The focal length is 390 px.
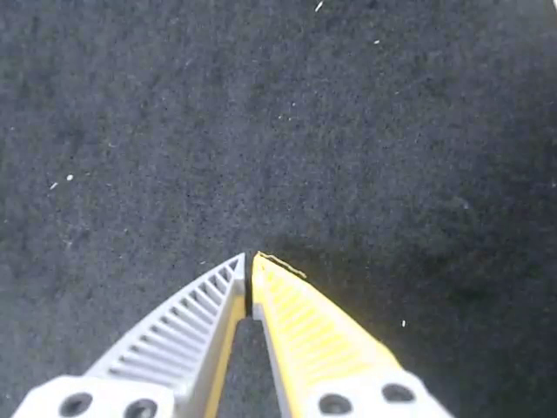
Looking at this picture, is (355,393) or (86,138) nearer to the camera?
(355,393)

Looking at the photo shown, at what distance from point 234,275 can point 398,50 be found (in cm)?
9.5

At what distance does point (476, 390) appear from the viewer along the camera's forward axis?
0.411 feet

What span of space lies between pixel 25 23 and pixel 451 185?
173mm

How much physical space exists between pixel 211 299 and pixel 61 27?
0.410ft

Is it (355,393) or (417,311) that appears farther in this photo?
(417,311)

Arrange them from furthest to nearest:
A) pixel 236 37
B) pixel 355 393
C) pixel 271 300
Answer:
pixel 236 37 → pixel 271 300 → pixel 355 393

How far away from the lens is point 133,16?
5.98 inches

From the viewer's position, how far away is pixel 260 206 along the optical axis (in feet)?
0.456

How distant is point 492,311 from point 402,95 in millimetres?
76

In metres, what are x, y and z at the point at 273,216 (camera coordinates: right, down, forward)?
(0.002, 0.004, 0.138)

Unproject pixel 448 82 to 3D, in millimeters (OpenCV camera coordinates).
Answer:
(61, -41, 135)

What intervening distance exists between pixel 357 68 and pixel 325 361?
10.0 cm

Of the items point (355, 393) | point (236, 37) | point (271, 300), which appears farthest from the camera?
point (236, 37)

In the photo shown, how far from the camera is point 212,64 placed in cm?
14.6

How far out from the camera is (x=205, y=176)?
14.3cm

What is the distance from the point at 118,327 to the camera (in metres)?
0.142

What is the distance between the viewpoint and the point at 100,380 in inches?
2.80

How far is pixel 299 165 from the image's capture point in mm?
138

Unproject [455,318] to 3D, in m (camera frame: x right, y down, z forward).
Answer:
(0.060, 0.037, 0.128)

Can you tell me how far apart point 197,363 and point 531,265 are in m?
0.109

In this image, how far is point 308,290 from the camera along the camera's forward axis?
0.348ft

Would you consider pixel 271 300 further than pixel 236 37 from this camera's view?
No
